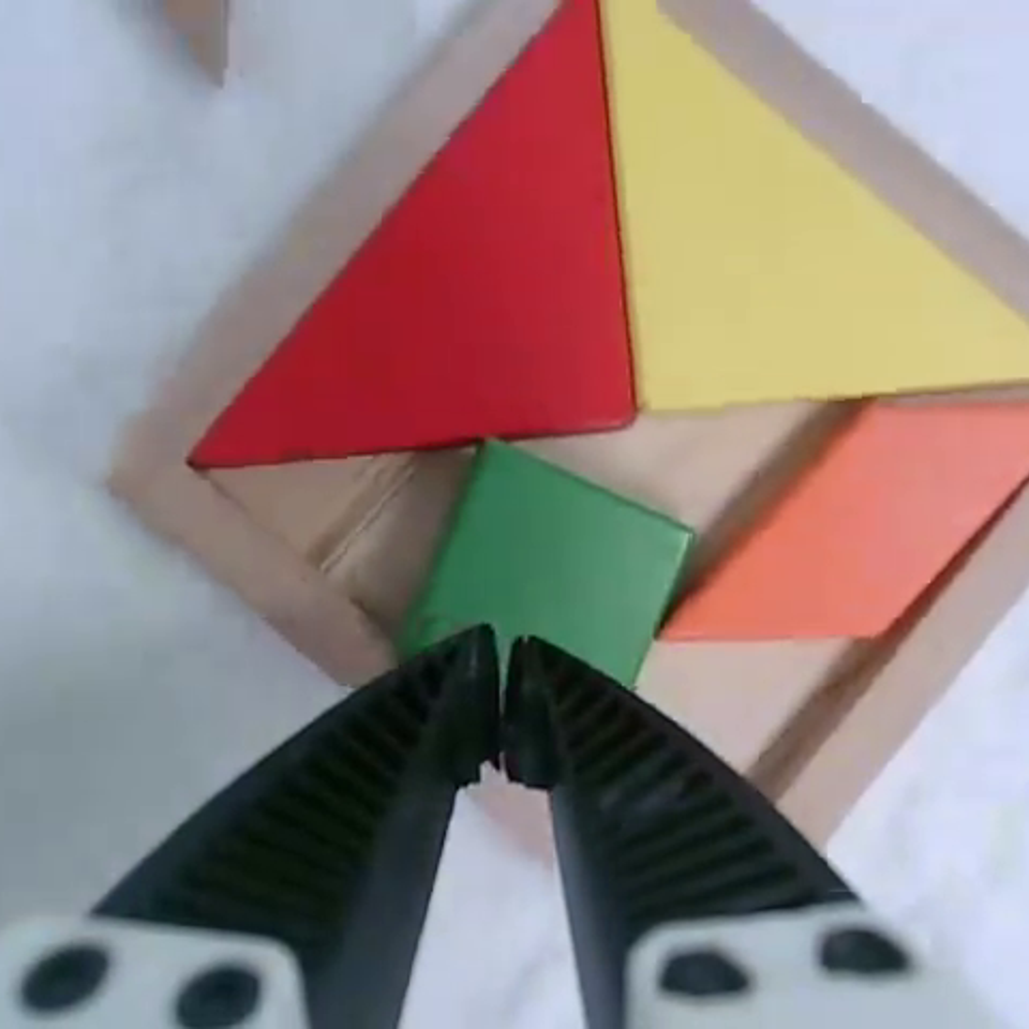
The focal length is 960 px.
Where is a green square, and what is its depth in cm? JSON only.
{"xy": [552, 562], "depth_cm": 14.8}
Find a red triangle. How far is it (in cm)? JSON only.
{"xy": [479, 301], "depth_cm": 14.9}
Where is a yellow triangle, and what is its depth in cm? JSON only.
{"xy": [777, 239], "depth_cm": 14.9}
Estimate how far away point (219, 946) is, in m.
0.074
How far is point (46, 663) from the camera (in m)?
0.155
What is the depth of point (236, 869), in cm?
8.5
